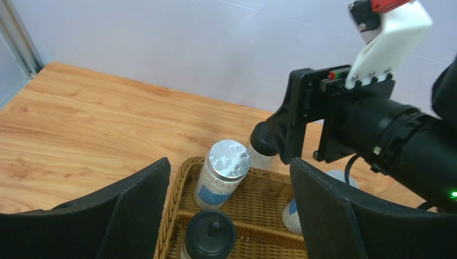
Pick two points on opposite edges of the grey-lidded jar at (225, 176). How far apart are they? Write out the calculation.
True size ≈ 5.4 cm
Opposite edges: (202, 167), (240, 182)
Size in the image = √((240 − 202)² + (182 − 167)²) = 41 px
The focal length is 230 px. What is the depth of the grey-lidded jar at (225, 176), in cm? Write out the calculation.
Depth = focal length × true size ÷ size in the image = 230 × 5.4 ÷ 41 = 30.3 cm
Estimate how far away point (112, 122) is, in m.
0.481
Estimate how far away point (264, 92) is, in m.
0.559
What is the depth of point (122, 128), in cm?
47.8
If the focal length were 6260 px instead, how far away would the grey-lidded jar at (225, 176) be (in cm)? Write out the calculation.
Depth = focal length × true size ÷ size in the image = 6260 × 5.4 ÷ 41 = 824.5 cm
